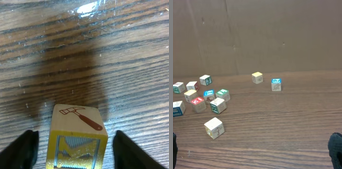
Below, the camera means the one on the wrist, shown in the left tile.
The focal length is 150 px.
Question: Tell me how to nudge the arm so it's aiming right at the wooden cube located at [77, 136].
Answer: 0.2 inches to the right / 0.6 inches up.

